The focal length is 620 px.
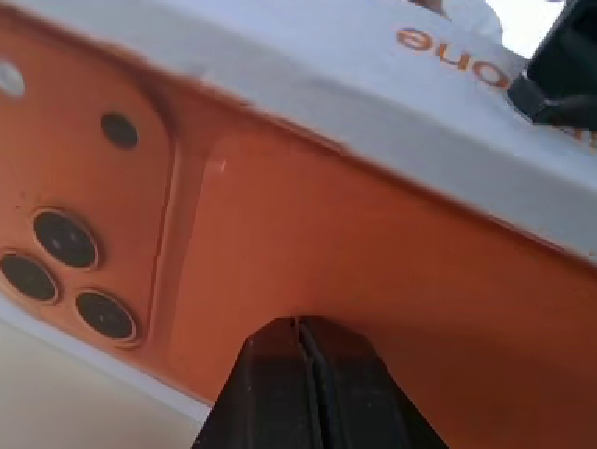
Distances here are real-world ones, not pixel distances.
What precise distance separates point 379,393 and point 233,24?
48mm

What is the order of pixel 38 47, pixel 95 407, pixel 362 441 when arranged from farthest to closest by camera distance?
1. pixel 95 407
2. pixel 38 47
3. pixel 362 441

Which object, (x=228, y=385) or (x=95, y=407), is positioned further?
(x=95, y=407)

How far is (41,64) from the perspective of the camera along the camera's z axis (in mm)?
87

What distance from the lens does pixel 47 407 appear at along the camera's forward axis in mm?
121

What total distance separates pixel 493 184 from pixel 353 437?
0.035 m

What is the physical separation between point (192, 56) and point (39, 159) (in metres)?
0.035

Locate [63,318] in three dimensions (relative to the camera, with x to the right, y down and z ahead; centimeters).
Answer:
(-5.0, 2.0, 12.6)

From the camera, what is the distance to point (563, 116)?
8.1 centimetres

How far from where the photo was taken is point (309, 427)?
0.211 feet

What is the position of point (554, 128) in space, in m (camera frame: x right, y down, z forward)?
(0.032, -0.012, 0.081)

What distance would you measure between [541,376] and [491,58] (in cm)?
4.5

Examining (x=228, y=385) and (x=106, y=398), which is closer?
(x=228, y=385)

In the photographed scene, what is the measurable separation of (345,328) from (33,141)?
0.057 meters

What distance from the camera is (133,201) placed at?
0.096 meters

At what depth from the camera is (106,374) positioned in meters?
0.134

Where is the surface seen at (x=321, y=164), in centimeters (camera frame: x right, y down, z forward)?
(0.3, -0.8, 8.2)

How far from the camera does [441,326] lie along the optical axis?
8.9 centimetres

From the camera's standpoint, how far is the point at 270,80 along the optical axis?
78 millimetres

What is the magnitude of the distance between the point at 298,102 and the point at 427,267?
0.092 ft

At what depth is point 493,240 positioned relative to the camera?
0.262ft

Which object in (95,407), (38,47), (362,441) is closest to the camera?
(362,441)
